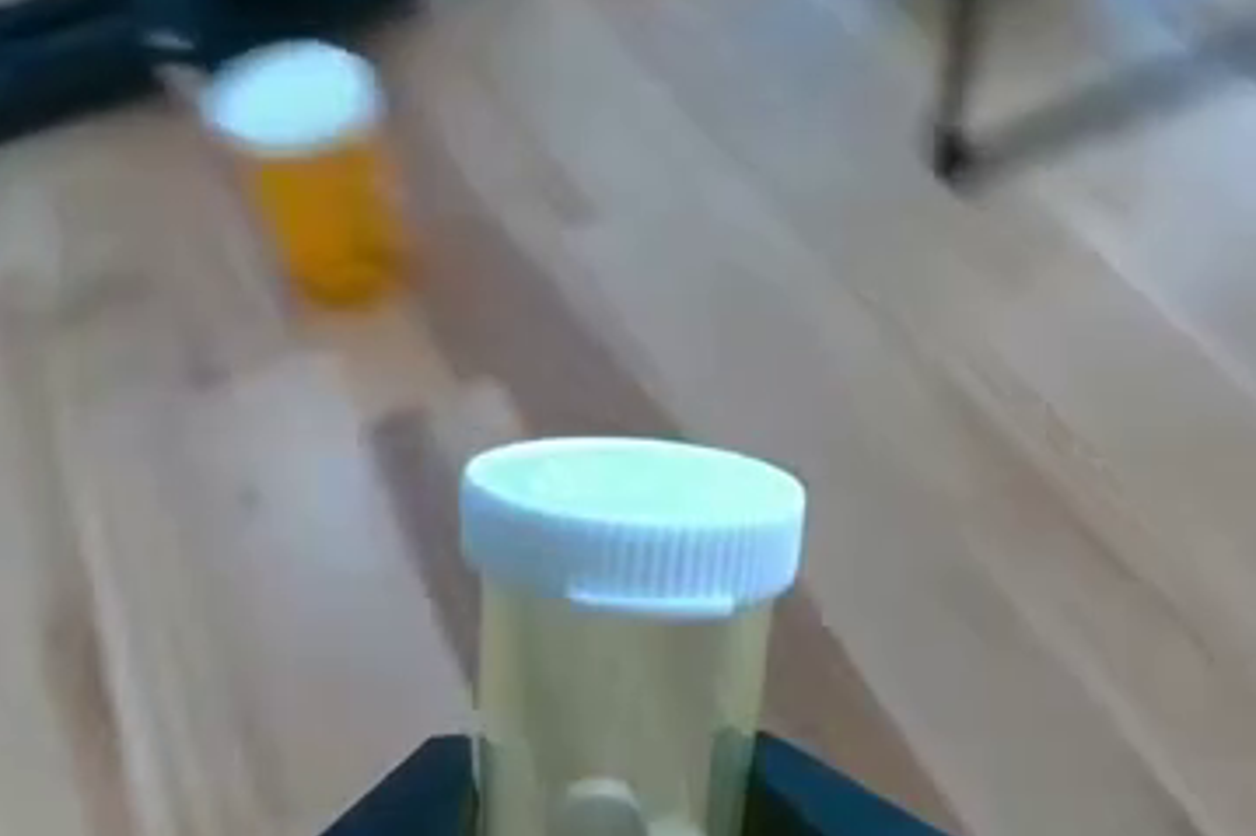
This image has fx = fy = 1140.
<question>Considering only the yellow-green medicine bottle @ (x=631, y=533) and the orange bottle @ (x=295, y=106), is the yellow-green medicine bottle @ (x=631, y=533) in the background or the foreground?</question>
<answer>the foreground</answer>
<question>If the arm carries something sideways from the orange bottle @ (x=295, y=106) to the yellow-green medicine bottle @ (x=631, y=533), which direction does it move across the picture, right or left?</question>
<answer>right</answer>
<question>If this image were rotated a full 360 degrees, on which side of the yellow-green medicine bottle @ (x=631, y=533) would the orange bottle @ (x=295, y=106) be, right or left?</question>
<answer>left</answer>
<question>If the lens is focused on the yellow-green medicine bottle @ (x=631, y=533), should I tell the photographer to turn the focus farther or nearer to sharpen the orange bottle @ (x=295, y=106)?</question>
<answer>farther</answer>
